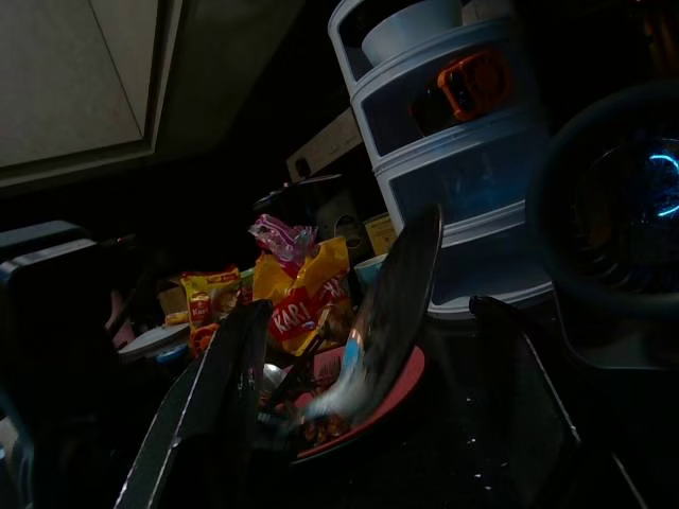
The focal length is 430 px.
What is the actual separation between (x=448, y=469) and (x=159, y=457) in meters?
0.236

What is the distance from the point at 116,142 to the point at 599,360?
4.632 feet

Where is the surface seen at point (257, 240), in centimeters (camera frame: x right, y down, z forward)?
(-12.4, -0.5, 66.2)

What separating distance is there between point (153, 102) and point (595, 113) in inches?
43.68

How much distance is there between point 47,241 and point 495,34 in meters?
0.484

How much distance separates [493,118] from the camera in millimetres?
478

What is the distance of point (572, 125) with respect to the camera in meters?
0.295

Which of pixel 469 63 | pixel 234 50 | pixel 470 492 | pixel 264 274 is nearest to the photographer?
pixel 470 492

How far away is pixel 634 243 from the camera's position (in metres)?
0.276

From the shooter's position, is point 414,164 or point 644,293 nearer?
point 644,293

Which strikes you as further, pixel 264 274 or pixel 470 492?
pixel 264 274

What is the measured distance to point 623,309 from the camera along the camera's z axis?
0.279 meters

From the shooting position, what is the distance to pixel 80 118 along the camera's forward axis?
48.92 inches

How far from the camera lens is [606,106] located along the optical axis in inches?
10.89

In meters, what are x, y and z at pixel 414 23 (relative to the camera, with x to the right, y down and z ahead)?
(0.094, -0.268, 0.520)

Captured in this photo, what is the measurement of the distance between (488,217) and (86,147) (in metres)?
1.262

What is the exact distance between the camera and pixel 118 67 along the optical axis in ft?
3.974

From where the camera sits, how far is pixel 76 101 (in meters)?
1.211

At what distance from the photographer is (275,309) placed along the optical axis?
634 mm

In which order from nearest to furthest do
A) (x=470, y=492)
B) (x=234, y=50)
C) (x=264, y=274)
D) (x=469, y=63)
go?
(x=470, y=492) < (x=469, y=63) < (x=264, y=274) < (x=234, y=50)

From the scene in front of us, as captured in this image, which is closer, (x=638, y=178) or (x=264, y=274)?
(x=638, y=178)

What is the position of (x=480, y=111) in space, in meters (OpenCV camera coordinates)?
(0.156, -0.143, 0.463)

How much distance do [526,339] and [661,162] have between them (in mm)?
259
